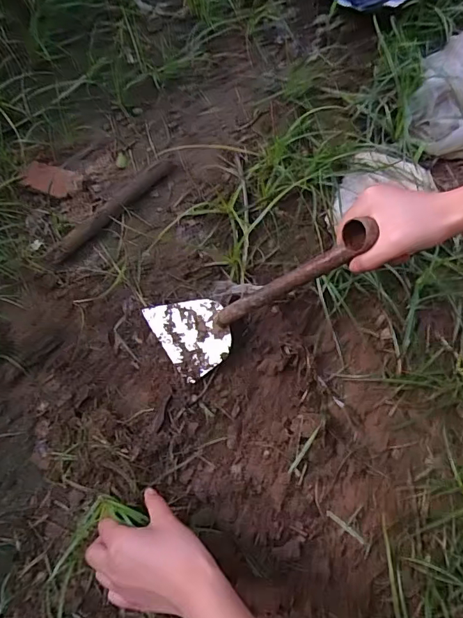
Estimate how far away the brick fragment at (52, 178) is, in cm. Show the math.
Endpoints: (23, 171), (81, 189)
Real size ≈ 8.5 cm
Size in the image = √((81 − 23)² + (189 − 171)²) = 61 px
Focal length ≈ 460 px
Distance = focal length × real size ÷ size in the image = 460 × 8.5 ÷ 61 = 64.1 cm
